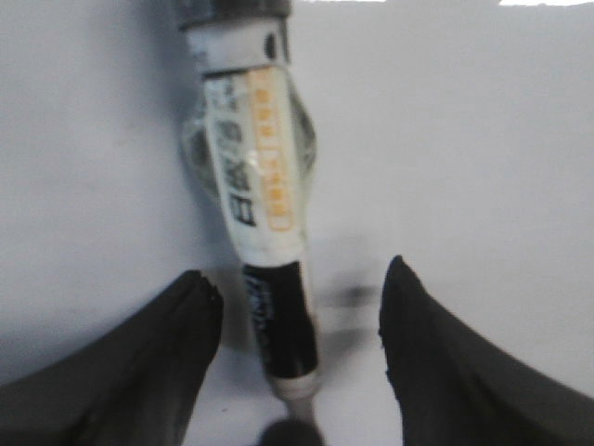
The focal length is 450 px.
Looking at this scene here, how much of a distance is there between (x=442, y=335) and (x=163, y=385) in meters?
0.054

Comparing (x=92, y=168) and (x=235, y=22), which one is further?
(x=92, y=168)

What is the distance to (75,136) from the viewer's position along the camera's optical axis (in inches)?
4.04

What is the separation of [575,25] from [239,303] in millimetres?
113

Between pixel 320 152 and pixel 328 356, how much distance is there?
6.7 centimetres

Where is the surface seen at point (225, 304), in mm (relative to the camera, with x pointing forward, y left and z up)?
(128, 20, -28)

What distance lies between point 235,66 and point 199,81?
25mm

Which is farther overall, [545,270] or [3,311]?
[545,270]

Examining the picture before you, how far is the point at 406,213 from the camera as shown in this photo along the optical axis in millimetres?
125

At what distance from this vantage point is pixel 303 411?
15.0cm

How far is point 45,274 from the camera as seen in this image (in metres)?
0.114

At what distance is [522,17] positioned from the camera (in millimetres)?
111

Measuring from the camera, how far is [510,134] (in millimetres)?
121

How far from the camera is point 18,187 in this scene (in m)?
0.104

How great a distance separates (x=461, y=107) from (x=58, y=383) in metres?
0.104

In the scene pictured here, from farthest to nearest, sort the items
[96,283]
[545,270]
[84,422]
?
[545,270] → [96,283] → [84,422]

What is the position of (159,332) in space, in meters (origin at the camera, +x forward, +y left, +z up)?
(0.089, 0.027, -0.025)

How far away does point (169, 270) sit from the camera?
0.122 m

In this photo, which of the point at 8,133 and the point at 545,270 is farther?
the point at 545,270

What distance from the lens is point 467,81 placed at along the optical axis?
114 millimetres

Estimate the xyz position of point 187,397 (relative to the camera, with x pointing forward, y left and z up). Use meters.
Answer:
(0.103, 0.025, -0.044)

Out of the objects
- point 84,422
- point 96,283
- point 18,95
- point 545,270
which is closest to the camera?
point 84,422

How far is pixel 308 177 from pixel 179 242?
0.038 meters
